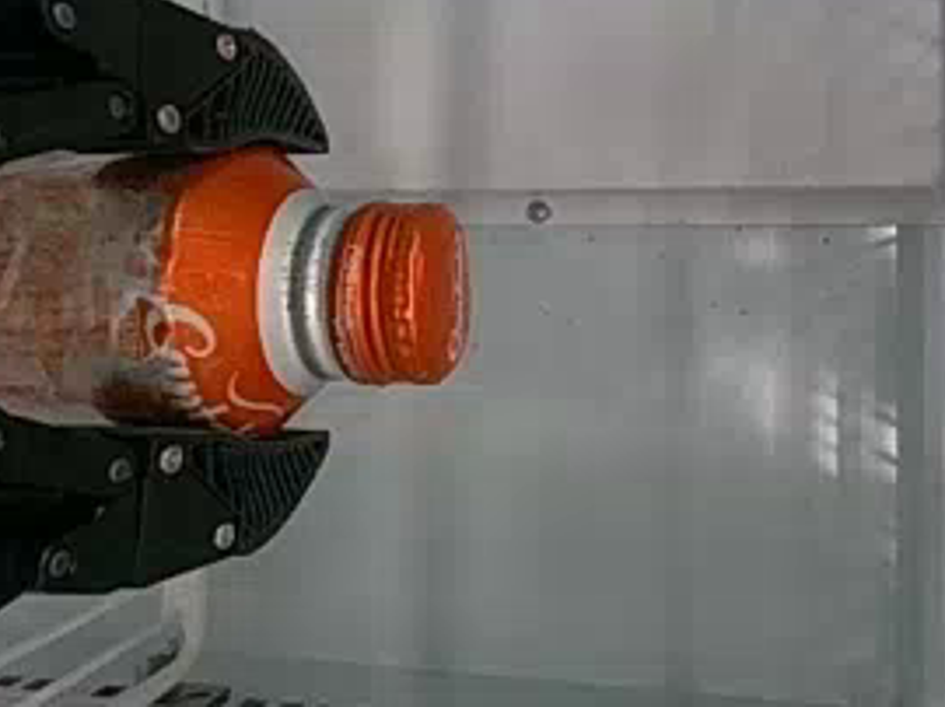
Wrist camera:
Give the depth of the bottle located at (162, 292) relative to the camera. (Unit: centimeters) Around 13.5 cm
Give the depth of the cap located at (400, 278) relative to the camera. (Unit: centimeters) Around 14.7 cm
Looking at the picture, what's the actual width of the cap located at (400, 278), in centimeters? Around 2.7 cm
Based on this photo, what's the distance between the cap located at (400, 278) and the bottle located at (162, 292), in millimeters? Around 42 mm
